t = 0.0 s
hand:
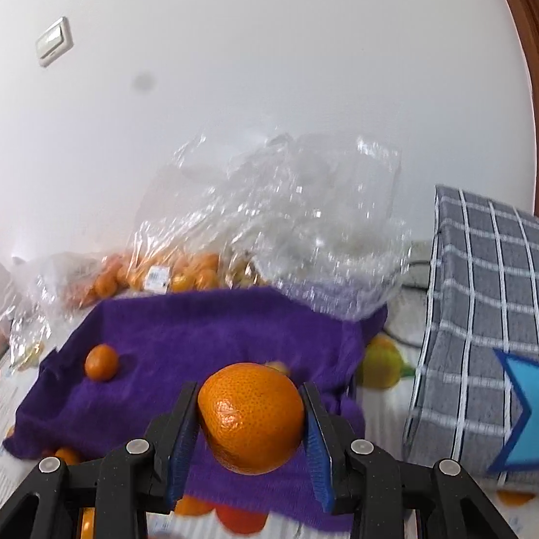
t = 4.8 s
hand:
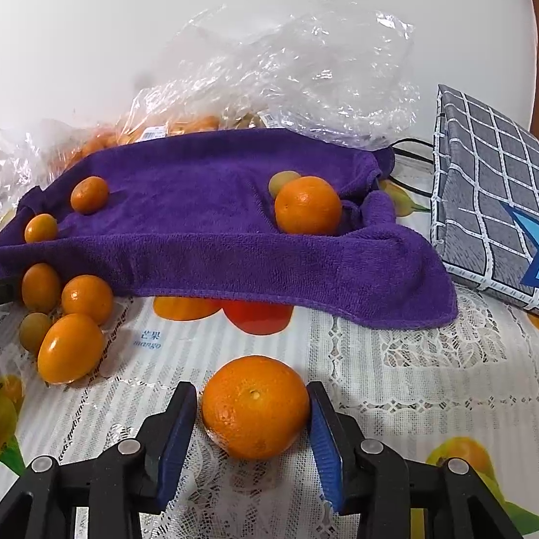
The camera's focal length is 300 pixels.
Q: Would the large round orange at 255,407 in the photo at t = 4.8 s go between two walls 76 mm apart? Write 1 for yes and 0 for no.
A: 1
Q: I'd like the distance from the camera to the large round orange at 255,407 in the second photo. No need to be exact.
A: Approximately 93 mm.
